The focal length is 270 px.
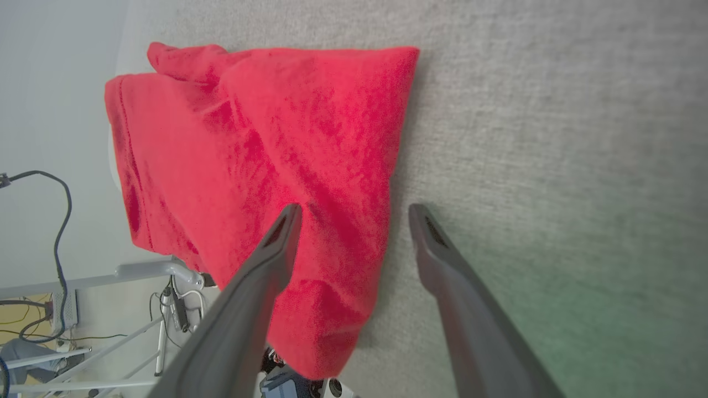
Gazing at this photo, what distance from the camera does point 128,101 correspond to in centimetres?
18.1

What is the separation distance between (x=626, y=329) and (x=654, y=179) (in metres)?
0.042

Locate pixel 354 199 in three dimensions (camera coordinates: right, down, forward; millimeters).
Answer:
(1, 1, 116)

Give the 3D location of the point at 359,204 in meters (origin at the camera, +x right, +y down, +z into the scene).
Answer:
(0.003, 0.003, 0.115)

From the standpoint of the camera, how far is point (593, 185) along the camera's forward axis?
0.075 metres

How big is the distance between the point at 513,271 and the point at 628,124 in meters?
0.052

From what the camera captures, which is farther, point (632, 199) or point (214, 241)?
point (214, 241)

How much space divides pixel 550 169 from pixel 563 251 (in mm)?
25

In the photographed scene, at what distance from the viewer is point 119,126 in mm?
197

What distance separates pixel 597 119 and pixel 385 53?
0.229ft

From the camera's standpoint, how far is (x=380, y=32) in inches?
4.45

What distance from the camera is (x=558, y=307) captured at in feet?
0.266

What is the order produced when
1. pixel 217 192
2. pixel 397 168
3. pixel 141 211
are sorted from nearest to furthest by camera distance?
pixel 397 168, pixel 217 192, pixel 141 211

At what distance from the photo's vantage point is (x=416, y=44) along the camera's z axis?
104 mm

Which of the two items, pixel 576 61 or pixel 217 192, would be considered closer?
pixel 576 61

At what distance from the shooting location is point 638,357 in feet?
0.229

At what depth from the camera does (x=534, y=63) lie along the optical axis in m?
0.081

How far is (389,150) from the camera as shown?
0.105 m

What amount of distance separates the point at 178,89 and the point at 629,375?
226 millimetres

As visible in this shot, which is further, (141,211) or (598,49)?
(141,211)

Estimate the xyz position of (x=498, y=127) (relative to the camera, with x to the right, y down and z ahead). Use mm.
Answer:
(48, -23, 88)

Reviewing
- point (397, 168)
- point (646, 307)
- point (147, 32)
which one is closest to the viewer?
point (646, 307)
